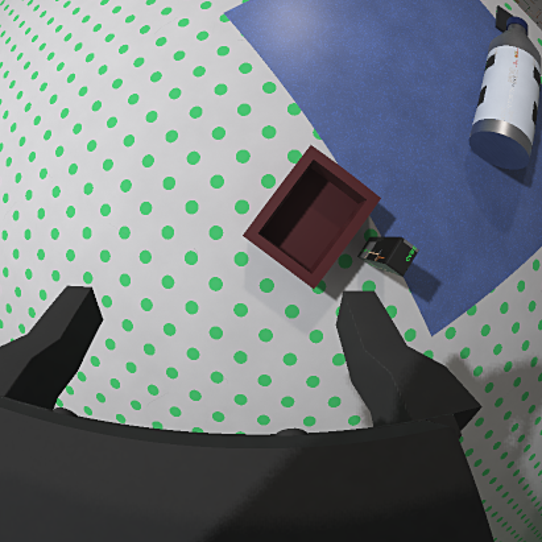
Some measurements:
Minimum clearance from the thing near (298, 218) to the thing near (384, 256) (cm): 2.0 cm
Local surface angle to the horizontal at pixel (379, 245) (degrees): 90 degrees
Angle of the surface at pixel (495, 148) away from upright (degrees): 0 degrees
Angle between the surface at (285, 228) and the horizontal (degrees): 0 degrees
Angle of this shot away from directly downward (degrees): 7 degrees
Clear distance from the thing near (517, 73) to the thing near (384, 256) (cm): 14.3 cm
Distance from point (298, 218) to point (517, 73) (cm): 27.7 cm
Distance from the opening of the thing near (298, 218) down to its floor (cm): 3.2 cm
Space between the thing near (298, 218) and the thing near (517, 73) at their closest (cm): 12.6 cm
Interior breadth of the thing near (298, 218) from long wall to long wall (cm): 5.5 cm
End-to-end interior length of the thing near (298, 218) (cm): 7.6 cm
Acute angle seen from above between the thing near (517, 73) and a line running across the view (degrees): 65 degrees
